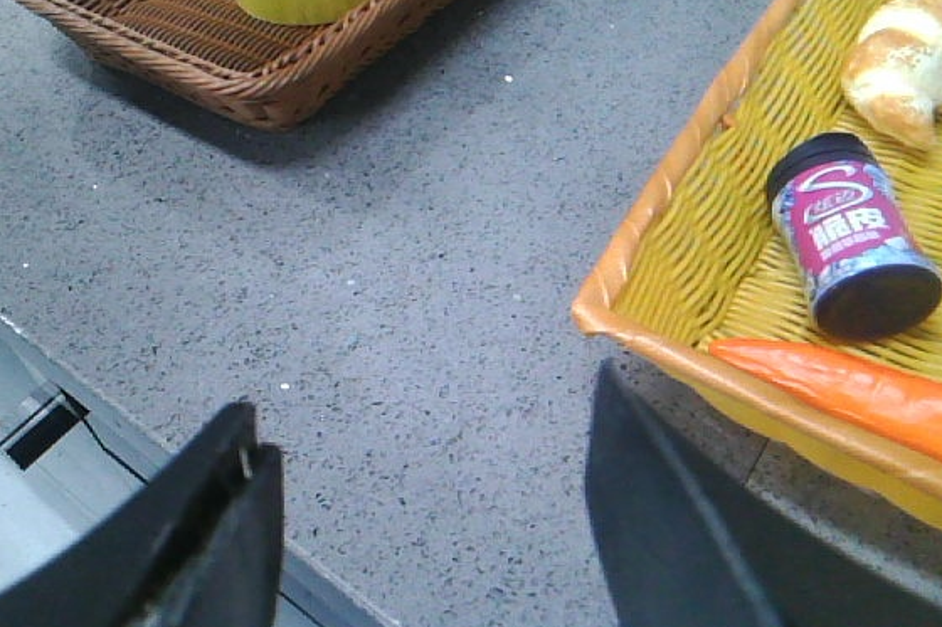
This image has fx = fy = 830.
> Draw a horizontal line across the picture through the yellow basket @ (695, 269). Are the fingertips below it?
Yes.
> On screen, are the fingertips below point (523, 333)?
Yes.
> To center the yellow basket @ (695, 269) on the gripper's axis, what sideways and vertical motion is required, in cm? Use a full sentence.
In gripper coordinates, pointing the fingers straight at the yellow basket @ (695, 269) calls for a shift of 11.4 centimeters right and 6.7 centimeters down.
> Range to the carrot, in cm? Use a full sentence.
Relative to the camera, the carrot sits at a depth of 29.2 centimeters.
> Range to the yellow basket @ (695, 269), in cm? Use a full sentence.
Relative to the camera, the yellow basket @ (695, 269) sits at a depth of 34.7 centimeters.
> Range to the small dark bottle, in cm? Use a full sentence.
Relative to the camera, the small dark bottle sits at a depth of 31.8 centimeters.
